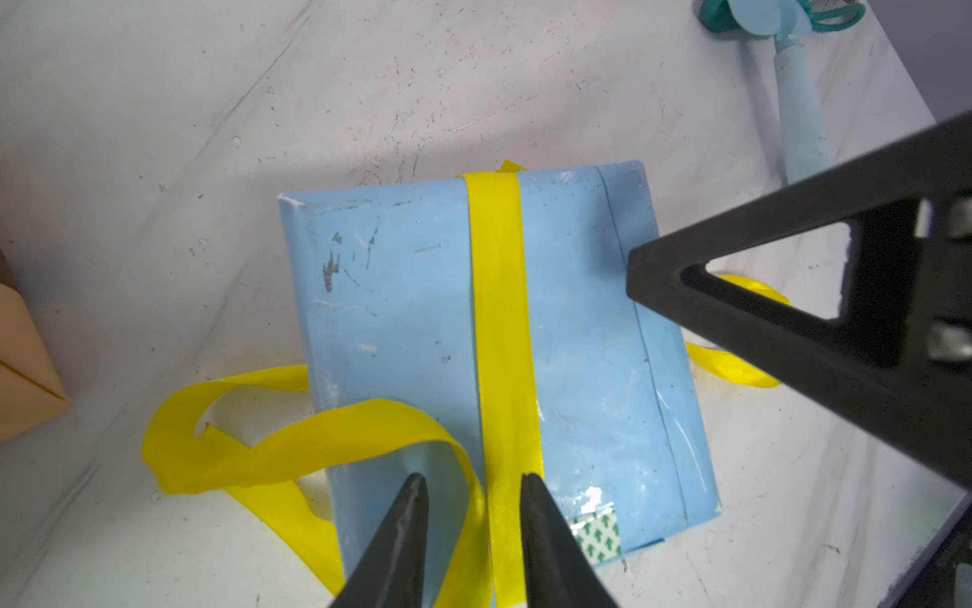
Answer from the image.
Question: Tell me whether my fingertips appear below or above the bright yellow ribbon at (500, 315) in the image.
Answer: Below.

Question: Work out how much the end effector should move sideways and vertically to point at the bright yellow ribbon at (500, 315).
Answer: Right: 0.7 centimetres and up: 3.2 centimetres.

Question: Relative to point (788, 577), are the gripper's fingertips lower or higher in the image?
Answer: Higher.

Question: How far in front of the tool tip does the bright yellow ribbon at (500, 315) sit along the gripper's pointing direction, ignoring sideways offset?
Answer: 3.8 centimetres.

